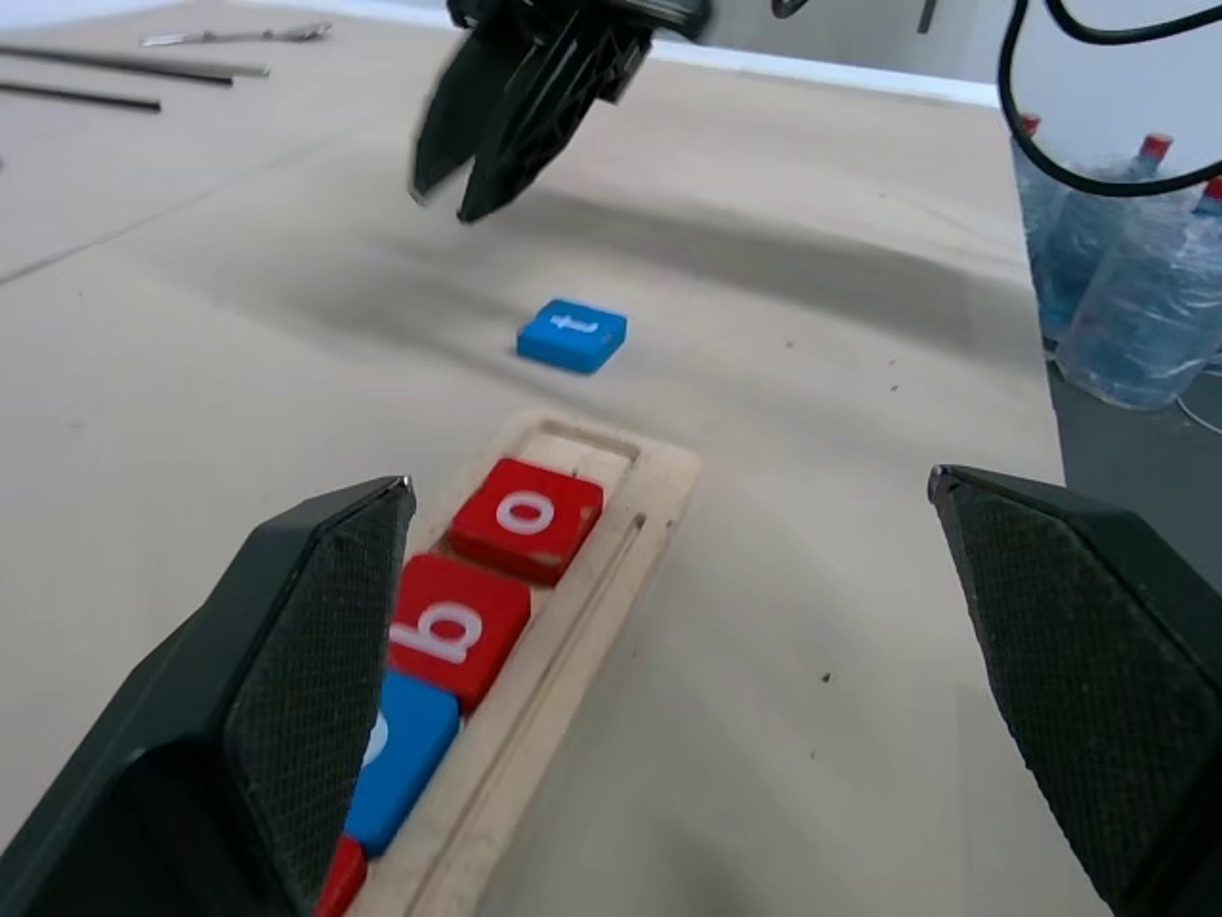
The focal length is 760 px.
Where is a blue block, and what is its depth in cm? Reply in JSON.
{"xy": [413, 730], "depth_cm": 14.3}
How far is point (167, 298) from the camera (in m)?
0.285
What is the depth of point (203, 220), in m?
0.340
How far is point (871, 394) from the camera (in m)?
0.264
